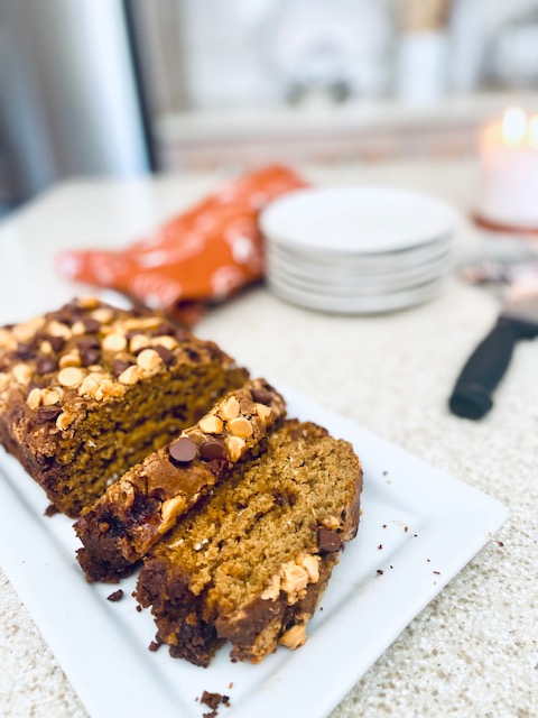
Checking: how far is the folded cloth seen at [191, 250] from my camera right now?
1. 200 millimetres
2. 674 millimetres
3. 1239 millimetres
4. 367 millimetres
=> 2.
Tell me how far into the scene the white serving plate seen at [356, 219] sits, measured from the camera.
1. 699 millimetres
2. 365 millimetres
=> 1.
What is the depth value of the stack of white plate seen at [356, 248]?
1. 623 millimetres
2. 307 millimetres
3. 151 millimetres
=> 1.
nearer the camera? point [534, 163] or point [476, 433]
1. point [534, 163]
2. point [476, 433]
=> 2.
